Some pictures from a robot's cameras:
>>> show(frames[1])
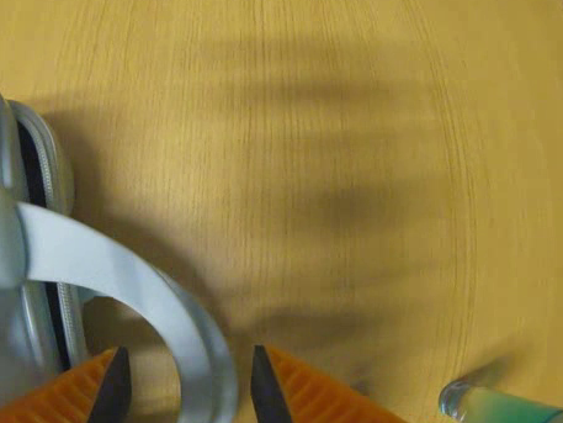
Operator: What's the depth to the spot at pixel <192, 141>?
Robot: About 22.1 centimetres.
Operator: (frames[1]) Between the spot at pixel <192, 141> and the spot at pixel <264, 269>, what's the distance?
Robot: About 9.3 centimetres.
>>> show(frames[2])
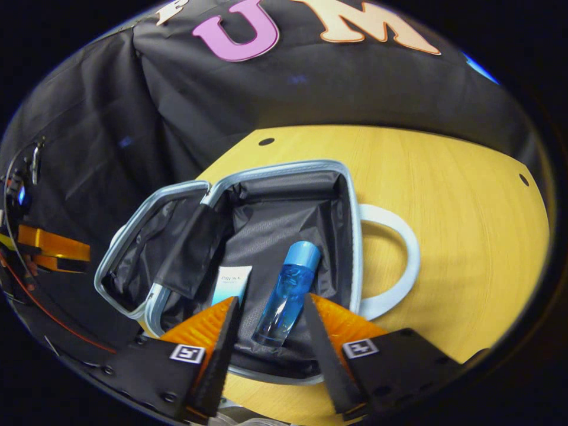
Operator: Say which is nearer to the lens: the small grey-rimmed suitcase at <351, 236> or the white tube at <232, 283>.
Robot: The small grey-rimmed suitcase.
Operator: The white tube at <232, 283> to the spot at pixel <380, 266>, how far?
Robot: About 20.6 centimetres.
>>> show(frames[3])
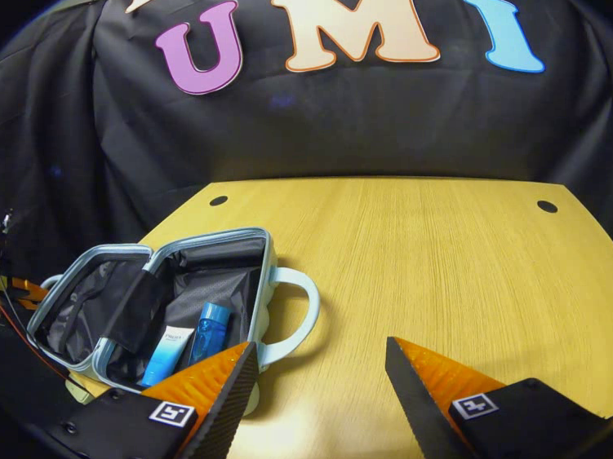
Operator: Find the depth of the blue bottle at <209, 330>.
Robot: About 30.4 centimetres.
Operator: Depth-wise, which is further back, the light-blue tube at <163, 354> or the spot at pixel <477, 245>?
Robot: The spot at pixel <477, 245>.
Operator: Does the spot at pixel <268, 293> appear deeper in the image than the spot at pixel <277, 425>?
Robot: Yes.
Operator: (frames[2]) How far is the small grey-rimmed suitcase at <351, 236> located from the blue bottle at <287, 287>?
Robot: About 8.9 centimetres.
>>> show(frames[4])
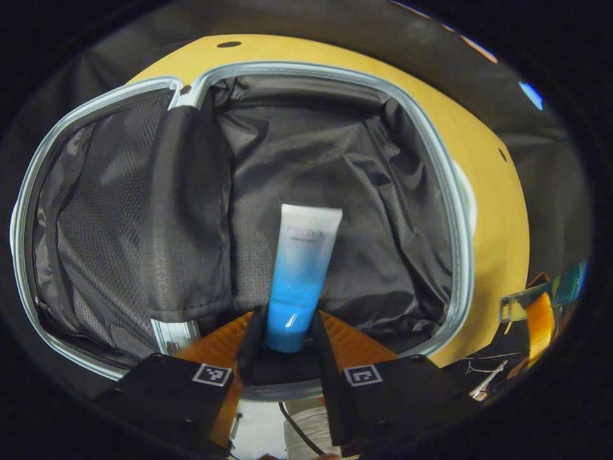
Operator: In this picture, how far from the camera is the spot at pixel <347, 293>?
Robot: About 18.3 centimetres.
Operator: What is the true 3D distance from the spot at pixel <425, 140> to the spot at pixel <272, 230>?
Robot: About 18.8 centimetres.
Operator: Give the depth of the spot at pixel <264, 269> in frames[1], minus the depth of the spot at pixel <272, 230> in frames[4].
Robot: 4.4 centimetres.
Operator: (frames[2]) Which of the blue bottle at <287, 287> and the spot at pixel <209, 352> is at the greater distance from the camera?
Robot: The blue bottle at <287, 287>.
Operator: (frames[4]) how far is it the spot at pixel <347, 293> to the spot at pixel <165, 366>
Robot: About 16.4 centimetres.
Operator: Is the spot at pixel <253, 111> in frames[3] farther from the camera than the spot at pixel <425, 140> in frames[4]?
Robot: Yes.
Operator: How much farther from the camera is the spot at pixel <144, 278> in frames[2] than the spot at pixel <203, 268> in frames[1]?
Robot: 5.1 centimetres.
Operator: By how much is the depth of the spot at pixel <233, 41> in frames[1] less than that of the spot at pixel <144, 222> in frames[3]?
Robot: 84.7 centimetres.
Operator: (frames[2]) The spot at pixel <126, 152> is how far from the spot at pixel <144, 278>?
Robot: About 79.4 centimetres.
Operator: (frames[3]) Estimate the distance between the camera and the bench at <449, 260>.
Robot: About 38.5 centimetres.
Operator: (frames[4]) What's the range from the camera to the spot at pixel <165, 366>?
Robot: About 5.0 centimetres.
